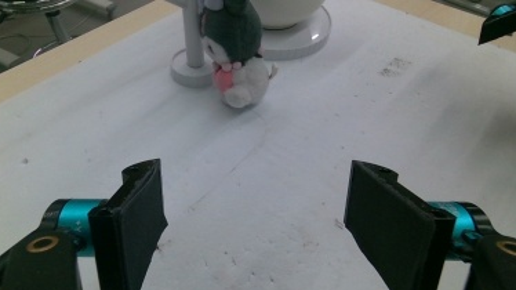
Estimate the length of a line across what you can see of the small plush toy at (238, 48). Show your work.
Actual size ≈ 4.7 cm
Endpoints: (210, 57), (259, 43)
Size in the image = √((259 - 210)² + (57 - 43)²) = 51 px
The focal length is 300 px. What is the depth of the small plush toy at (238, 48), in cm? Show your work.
Depth = focal length × actual size / size in the image = 300 × 4.7 / 51 = 27.6 cm
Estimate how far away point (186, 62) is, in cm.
33.9
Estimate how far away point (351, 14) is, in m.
0.441
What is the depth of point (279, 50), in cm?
36.0
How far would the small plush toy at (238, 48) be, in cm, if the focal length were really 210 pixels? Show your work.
Depth = focal length × actual size / size in the image = 210 × 4.7 / 51 = 19.4 cm
